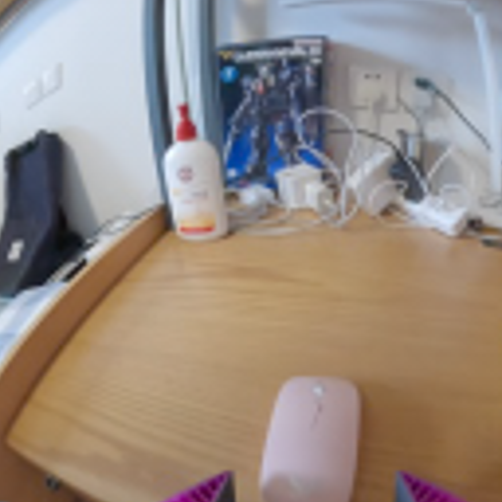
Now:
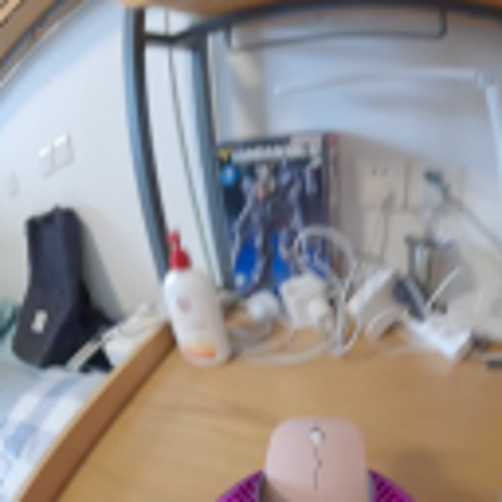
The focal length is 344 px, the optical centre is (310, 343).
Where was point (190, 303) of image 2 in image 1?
[192, 173]
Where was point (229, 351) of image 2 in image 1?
[227, 226]
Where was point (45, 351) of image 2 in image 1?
[21, 275]
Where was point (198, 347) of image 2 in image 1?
[196, 220]
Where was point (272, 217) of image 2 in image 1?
[269, 110]
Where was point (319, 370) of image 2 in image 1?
[321, 238]
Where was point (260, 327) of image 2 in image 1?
[256, 209]
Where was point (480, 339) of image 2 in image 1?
[474, 220]
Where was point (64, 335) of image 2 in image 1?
[41, 256]
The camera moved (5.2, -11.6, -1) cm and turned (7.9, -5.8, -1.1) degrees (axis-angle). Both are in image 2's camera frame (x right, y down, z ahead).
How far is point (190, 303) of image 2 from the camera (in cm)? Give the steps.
Match in image 1: (192, 173)
Lens distortion: too large to triangulate
Depth: about 44.0 cm
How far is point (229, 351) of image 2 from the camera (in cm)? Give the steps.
Match in image 1: (227, 226)
Lens distortion: too large to triangulate
Depth: about 50.7 cm
